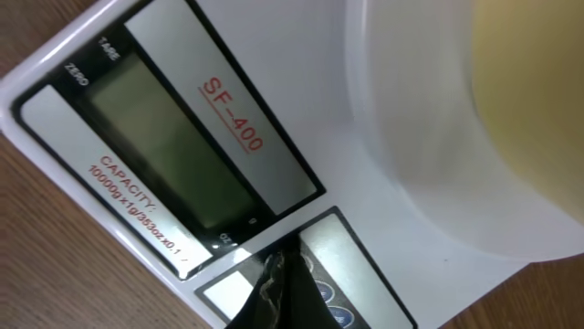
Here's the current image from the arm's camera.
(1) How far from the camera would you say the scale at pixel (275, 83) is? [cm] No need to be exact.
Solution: ~8 cm
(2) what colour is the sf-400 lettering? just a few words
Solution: red
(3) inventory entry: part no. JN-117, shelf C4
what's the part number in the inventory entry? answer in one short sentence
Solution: the part number is JN-117.
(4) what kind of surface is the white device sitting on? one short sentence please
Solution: it's sitting on a brown surface that looks like wood grain.
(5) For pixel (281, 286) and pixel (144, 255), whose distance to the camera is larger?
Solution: pixel (144, 255)
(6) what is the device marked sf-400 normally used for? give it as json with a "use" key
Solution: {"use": "weighing things"}
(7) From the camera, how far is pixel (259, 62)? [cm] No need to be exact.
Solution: ~8 cm
